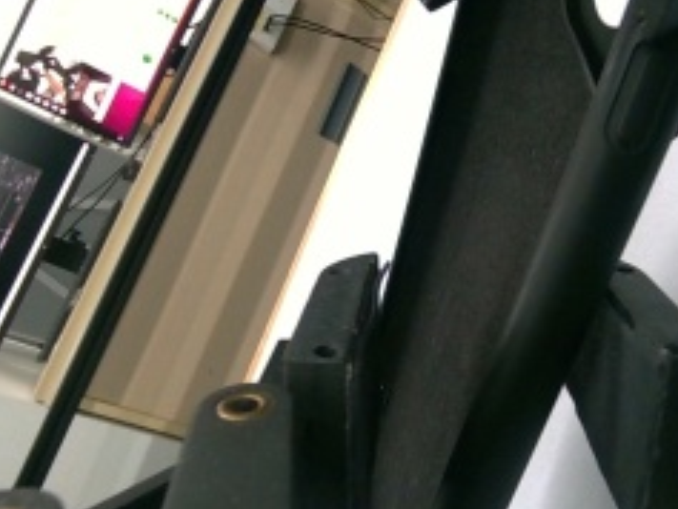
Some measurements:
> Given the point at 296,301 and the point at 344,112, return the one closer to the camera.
The point at 296,301
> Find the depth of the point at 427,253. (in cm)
13.8 cm
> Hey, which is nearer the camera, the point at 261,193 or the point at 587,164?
The point at 587,164
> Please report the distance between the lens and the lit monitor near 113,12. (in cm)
176.1 cm
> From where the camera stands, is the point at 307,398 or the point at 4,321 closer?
The point at 307,398
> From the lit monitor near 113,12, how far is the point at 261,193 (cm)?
68.4 cm
